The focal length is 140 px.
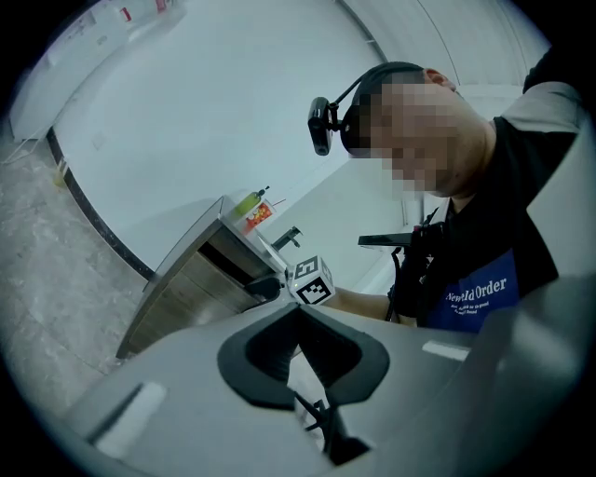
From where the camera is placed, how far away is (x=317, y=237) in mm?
1216

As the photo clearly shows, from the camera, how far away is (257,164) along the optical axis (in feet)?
2.28

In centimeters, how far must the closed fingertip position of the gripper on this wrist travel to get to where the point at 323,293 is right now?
15.3

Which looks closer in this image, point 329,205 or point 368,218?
point 329,205

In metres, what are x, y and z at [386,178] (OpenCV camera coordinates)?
(1.046, -0.670, 1.391)

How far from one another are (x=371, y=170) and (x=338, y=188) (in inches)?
18.81

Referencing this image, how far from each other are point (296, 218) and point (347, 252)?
0.78 metres

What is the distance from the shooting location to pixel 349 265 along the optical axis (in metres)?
1.60

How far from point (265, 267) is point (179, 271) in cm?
19.1

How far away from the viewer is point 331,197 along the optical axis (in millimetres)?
1131

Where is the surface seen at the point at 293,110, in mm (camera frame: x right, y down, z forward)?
(-12, -728, 652)

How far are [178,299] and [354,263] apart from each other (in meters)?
1.70

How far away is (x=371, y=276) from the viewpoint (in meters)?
1.80

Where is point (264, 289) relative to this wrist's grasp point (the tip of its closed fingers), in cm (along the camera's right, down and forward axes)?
(-7.9, 6.8, 19.9)

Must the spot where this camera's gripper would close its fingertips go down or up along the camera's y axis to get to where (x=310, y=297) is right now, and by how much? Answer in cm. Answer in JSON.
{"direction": "down", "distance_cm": 5.9}

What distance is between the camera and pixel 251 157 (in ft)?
2.20

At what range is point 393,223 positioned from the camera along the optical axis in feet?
5.86

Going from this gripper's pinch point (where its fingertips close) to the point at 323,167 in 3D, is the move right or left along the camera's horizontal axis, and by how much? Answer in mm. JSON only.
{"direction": "right", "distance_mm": 174}

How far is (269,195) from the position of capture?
785 mm

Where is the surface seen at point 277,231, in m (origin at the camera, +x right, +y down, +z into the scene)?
(-0.132, -0.037, 1.026)

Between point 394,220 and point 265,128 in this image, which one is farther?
point 394,220

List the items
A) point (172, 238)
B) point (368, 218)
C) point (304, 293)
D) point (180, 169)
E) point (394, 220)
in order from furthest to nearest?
point (394, 220) > point (368, 218) > point (172, 238) > point (180, 169) > point (304, 293)

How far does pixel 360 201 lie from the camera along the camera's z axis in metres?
1.31

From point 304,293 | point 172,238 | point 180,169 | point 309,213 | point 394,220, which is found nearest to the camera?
point 304,293

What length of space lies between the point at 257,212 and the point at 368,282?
5.845 feet

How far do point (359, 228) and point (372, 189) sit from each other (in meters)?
0.44

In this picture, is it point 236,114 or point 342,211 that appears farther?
point 342,211
